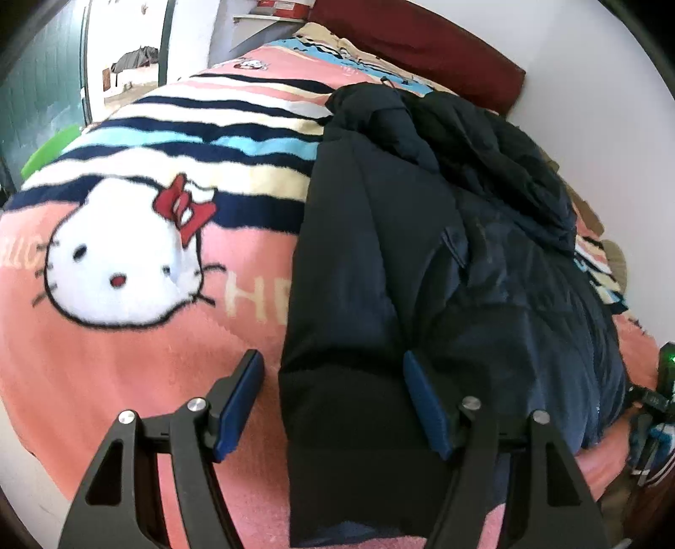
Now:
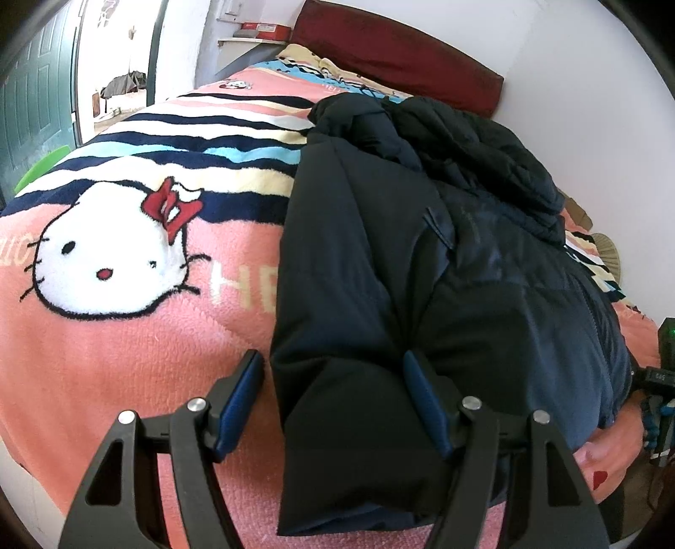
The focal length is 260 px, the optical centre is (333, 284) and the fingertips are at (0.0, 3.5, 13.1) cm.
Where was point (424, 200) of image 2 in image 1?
[440, 212]
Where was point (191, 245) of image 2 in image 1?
[206, 254]
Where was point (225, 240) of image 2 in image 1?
[240, 248]
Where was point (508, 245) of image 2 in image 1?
[517, 264]
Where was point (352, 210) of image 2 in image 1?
[367, 221]
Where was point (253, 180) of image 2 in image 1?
[268, 180]
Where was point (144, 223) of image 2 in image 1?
[156, 223]
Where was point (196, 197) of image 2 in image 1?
[209, 198]
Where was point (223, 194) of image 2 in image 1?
[237, 196]
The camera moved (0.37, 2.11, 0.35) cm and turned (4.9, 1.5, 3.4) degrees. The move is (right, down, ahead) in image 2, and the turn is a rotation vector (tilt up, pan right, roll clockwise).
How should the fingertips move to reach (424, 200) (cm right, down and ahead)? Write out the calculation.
Same point in image 1: (440, 212)
Lens distortion: small
Without the rotation = (440, 212) rotated by (-4.9, -1.5, -3.4) degrees = (426, 230)
Shift in y = 230 - 200 = 30 px
Pixels from centre = 230 - 284 = -54 px
Depth = (focal length × move down - pixels from centre × move ahead) / shift = (260 × 2.11 - (-54) × 0.35) / 30 = (548.6 - (-18.9)) / 30 = 567.5 / 30 = 18.9 cm
Right of the camera ≈ 7.2 cm
Down from the camera ≈ -6.6 cm
Offset = (right, down, depth) - fingertips = (7.2, -6.6, 18.9) - (0.0, 3.5, 13.1) = (7.2, -10.1, 5.8) cm
Would closing now pinch that exact spot? no
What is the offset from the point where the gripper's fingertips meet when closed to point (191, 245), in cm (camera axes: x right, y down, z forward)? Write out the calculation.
Same point in image 1: (206, 254)
Lens distortion: noticeable, but triangulation still works here
Without the rotation = (206, 254) rotated by (-4.9, -1.5, -3.4) degrees = (197, 284)
Shift in y = 284 - 245 = 39 px
Pixels from centre = 284 - 284 = 0 px
Depth = (focal length × move down - pixels from centre × move ahead) / shift = (260 × 2.11 - 0 × 0.35) / 39 = (548.6 - 0) / 39 = 548.6 / 39 = 14.1 cm
Right of the camera ≈ -8.7 cm
Down from the camera ≈ -2.4 cm
Offset = (right, down, depth) - fingertips = (-8.7, -2.4, 14.1) - (0.0, 3.5, 13.1) = (-8.7, -5.9, 1.0) cm
Would closing now pinch that exact spot? no
